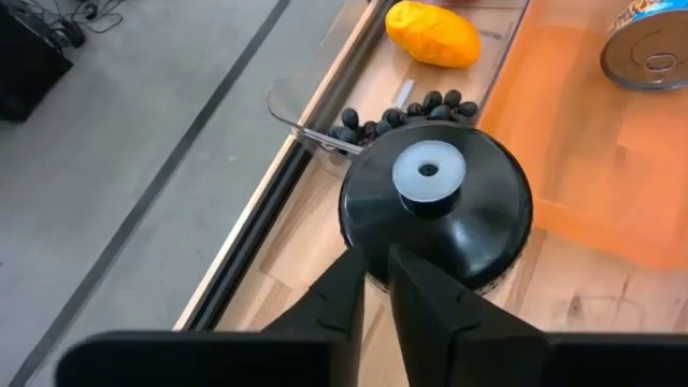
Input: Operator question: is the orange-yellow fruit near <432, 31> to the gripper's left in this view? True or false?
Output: false
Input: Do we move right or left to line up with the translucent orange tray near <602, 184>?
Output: right
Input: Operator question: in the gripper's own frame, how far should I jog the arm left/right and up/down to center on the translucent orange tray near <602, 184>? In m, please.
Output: right 0.214 metres and down 0.038 metres
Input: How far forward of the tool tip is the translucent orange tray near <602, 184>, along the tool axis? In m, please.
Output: 0.194 metres
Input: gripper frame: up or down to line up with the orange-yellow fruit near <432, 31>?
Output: up
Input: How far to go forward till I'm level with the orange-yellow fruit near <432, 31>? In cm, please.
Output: 29.7 centimetres
